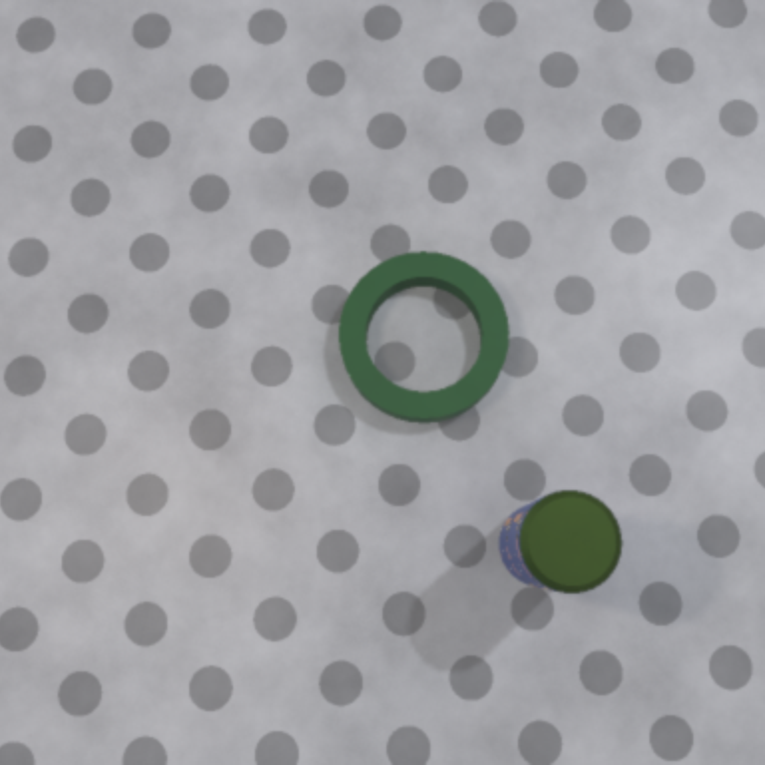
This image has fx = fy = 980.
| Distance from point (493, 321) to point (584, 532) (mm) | 180 millimeters |
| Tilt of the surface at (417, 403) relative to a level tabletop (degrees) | 0 deg |
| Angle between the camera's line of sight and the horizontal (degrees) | 80 deg |
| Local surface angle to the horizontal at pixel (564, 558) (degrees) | 0 deg |
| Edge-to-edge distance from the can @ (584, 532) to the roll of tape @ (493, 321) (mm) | 72 millimeters |
